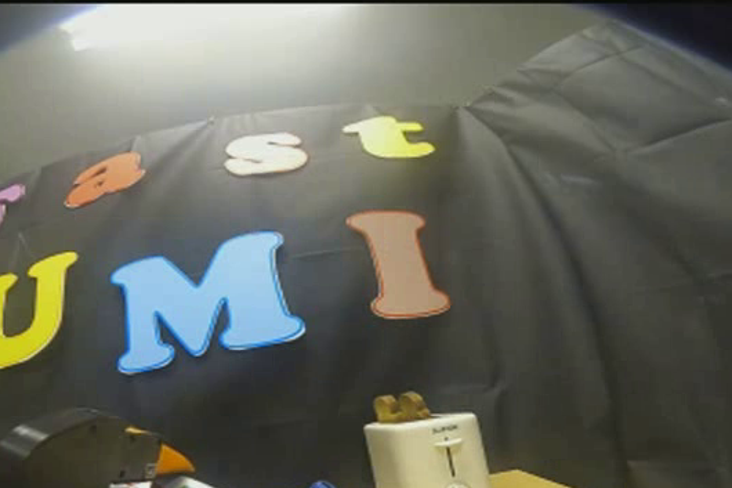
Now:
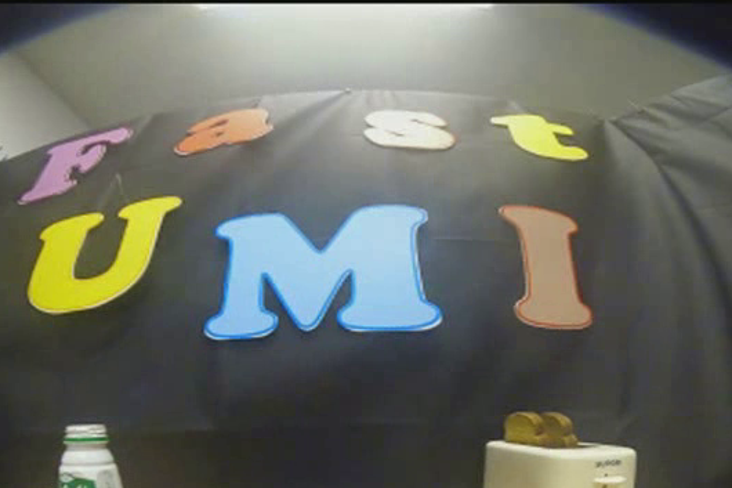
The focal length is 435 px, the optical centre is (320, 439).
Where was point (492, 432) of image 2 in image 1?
[370, 415]
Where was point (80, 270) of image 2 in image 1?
[7, 328]
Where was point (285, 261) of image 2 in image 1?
[170, 299]
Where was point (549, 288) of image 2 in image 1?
[401, 283]
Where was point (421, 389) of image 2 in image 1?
[300, 388]
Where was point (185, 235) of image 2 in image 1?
[87, 286]
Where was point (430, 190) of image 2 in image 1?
[287, 211]
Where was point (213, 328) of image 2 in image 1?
[124, 364]
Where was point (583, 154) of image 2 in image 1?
[430, 148]
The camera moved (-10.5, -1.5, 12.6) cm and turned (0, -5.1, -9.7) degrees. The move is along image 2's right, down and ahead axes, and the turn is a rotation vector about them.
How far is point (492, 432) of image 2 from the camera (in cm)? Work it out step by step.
In image 1: (370, 415)
Lens distortion: too large to triangulate
Depth by eye ≈ 65.5 cm
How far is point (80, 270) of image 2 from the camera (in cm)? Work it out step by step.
In image 1: (7, 328)
Lens distortion: too large to triangulate
Depth by eye ≈ 70.8 cm
